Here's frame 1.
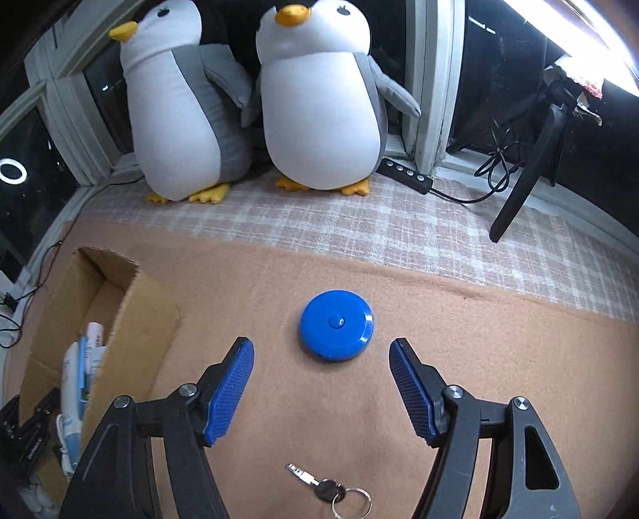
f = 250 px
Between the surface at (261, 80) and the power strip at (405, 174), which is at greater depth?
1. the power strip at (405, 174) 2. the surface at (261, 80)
1
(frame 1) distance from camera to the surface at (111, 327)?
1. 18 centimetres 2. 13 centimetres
1
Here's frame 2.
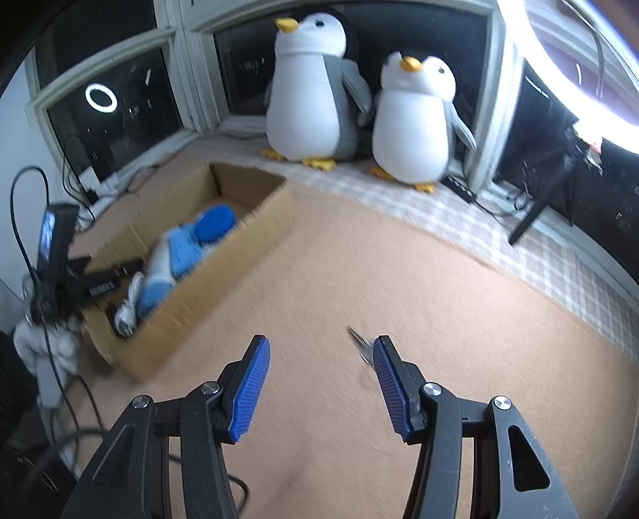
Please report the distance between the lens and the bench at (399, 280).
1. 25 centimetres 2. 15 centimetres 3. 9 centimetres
1
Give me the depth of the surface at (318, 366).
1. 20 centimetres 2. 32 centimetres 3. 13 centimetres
1
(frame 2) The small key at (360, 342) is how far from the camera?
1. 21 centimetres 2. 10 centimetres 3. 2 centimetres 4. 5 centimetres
1
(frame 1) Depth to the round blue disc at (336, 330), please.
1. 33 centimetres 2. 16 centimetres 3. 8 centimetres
2
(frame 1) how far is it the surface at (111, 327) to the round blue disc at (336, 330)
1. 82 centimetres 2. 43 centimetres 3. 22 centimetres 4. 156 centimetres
3
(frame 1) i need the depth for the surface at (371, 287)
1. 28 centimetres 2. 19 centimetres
2
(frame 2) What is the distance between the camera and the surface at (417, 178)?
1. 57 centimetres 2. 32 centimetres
2
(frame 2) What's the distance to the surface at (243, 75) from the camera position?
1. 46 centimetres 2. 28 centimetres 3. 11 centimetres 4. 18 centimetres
1
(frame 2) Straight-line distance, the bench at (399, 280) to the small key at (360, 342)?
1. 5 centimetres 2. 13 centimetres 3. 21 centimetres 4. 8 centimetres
4
